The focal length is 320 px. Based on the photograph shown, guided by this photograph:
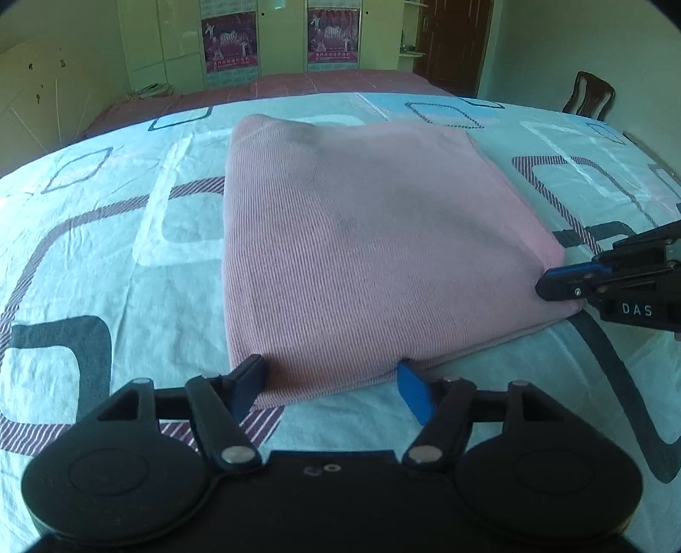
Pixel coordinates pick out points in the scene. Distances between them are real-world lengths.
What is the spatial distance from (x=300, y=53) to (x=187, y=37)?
2.770 ft

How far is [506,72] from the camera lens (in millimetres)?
2281

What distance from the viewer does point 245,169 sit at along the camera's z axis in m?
0.219

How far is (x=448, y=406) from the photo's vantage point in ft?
0.268

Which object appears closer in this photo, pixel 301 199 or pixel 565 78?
pixel 301 199

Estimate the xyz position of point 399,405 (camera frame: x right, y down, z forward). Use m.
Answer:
(0.032, 0.057, 0.148)

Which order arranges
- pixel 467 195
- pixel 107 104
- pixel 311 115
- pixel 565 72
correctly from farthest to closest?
pixel 565 72 > pixel 107 104 > pixel 311 115 > pixel 467 195

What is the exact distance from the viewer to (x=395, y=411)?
5.74 inches

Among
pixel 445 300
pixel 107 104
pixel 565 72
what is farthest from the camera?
pixel 565 72

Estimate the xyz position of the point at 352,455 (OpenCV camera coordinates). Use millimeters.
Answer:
(4, 35, 61)

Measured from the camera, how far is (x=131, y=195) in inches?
10.47

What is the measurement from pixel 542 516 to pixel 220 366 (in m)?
0.155

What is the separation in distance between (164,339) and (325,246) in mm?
108

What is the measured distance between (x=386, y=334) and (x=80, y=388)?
181 millimetres

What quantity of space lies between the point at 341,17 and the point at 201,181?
231.7 centimetres

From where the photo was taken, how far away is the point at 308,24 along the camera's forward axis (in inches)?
65.21

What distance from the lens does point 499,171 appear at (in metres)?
0.256

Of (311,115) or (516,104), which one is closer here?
(311,115)

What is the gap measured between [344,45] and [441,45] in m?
1.185

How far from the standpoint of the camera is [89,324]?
0.547ft

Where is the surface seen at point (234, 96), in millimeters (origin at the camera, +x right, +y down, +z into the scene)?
(-506, -983, 1340)

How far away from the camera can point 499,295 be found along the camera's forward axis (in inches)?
6.81

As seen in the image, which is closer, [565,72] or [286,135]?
[286,135]
